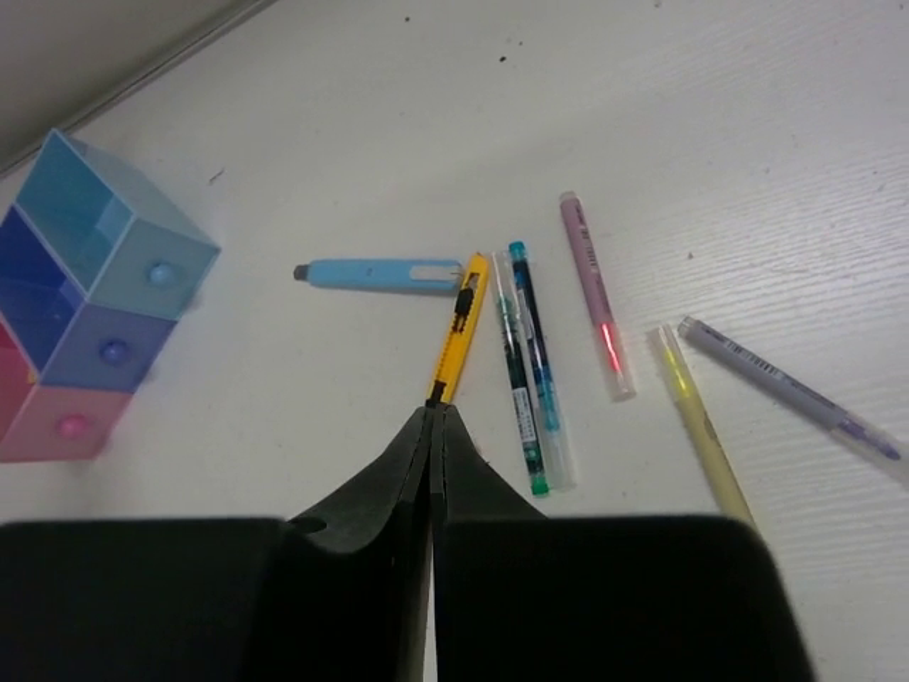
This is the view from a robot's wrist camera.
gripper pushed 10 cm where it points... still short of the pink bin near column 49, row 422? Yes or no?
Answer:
yes
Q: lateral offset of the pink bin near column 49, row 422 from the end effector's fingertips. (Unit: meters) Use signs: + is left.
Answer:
0.313
